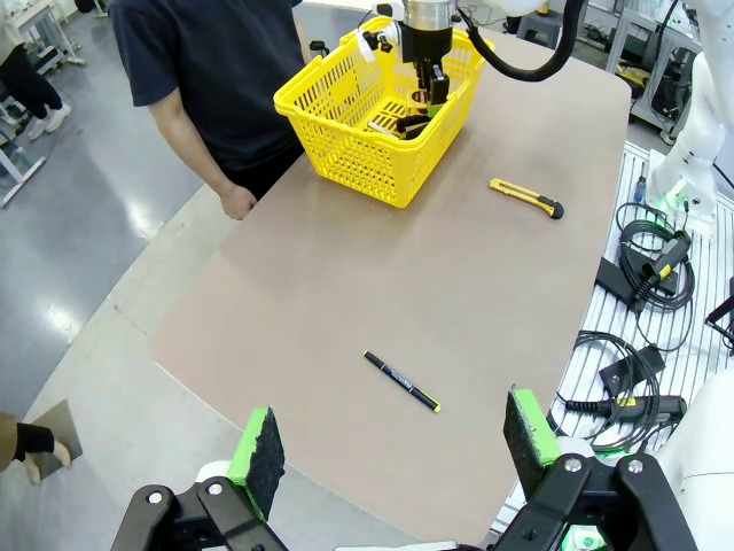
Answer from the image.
Which is the more distant of point <82, 156> and point <673, 381>?
A: point <673, 381>
B: point <82, 156>
Answer: B: point <82, 156>
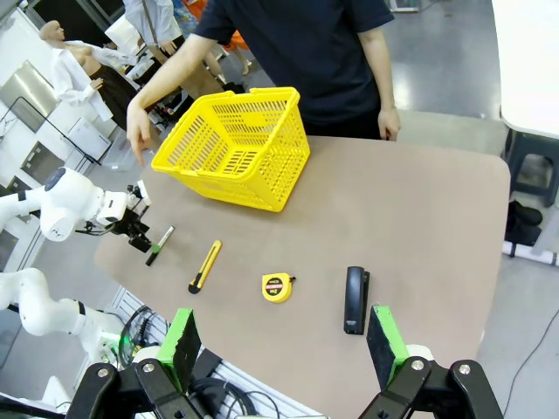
Which is the more distant of point <454, 314> and point <27, 126>?
A: point <454, 314>
B: point <27, 126>
Answer: B: point <27, 126>
